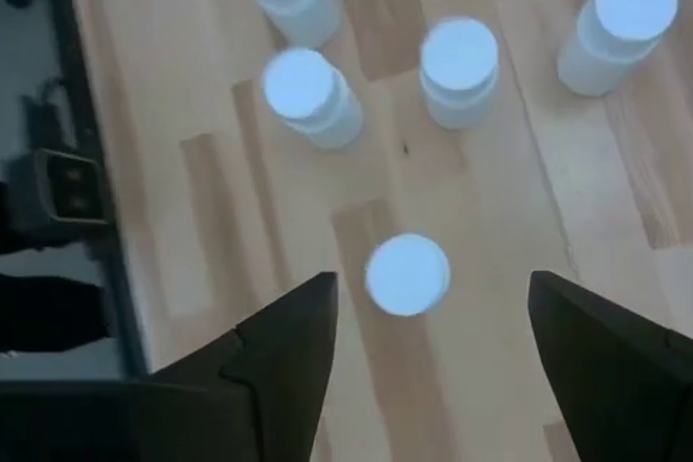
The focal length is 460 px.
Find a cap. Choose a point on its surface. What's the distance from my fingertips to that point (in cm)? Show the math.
Where the fingertips would meet: at (436, 288), depth ≈ 10.9 cm
Cap: at (407, 278), depth ≈ 20.9 cm
Ahead = object depth - fingertip depth = 20.9 - 10.9 = 10.0 cm
Right of the fingertips ≈ -0.3 cm
Down from the fingertips ≈ 1.2 cm
Total distance = √(ahead² + right² + down²) = √(10.0² + (-0.3)² + 1.2²) = 10.1 cm
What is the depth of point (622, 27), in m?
0.206
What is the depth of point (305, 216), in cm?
29.0
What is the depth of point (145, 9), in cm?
31.7
